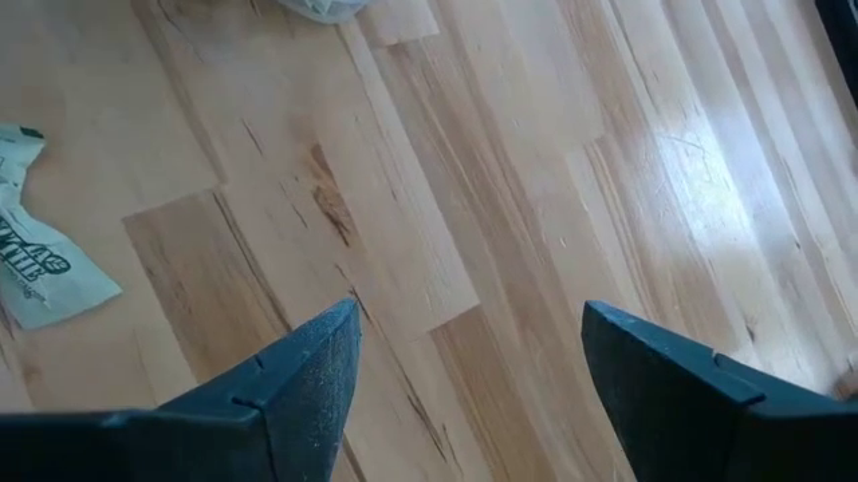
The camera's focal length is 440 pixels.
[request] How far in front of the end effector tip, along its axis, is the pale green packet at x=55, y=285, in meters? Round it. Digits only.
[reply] 0.05
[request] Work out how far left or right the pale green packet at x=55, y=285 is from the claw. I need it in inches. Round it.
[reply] left by 6
